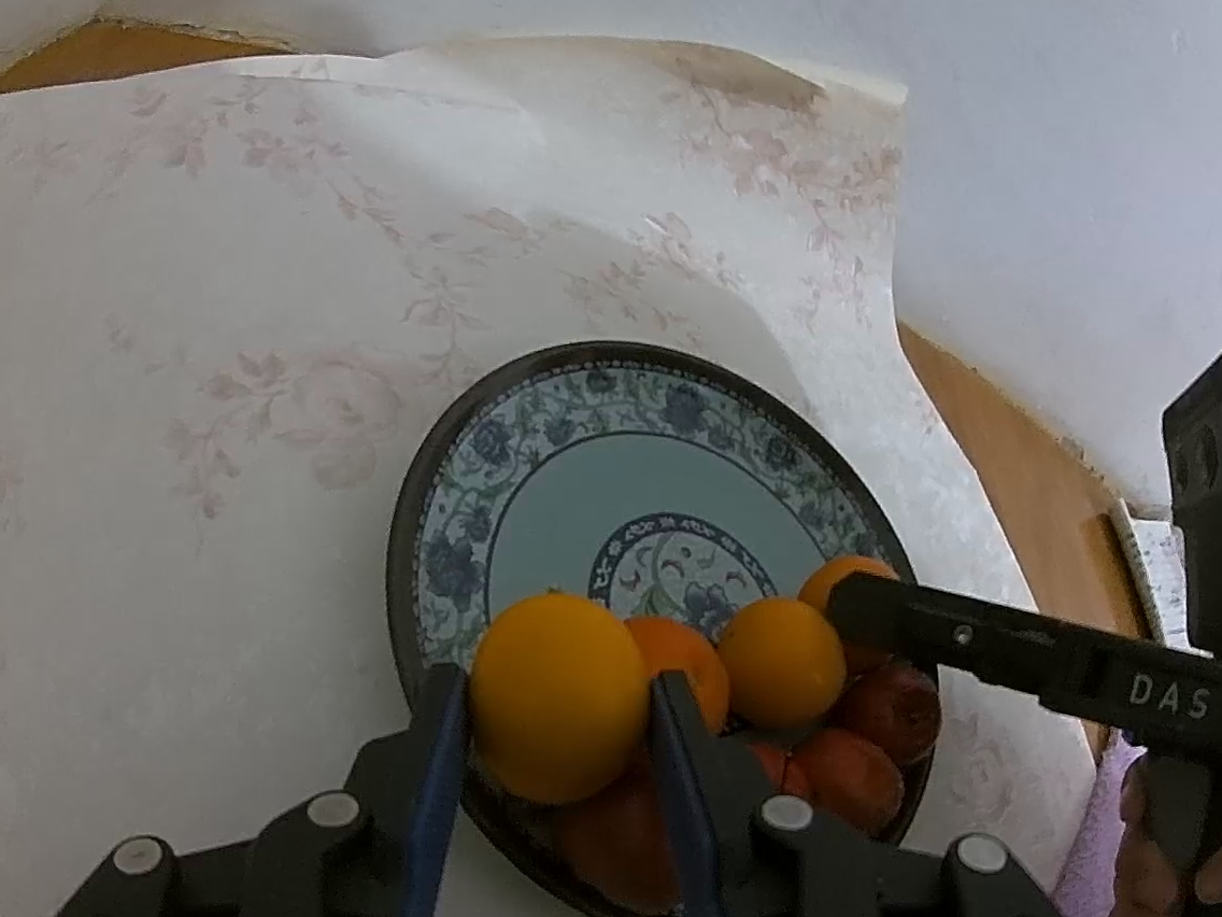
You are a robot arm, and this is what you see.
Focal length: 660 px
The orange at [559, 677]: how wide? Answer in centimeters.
3.2 cm
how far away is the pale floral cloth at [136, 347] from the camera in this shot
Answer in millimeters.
160 mm
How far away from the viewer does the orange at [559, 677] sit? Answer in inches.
4.3 in
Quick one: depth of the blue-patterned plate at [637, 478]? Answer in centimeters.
20.1 cm
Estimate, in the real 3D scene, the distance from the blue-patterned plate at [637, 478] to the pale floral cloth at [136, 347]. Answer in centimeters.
15.6 cm
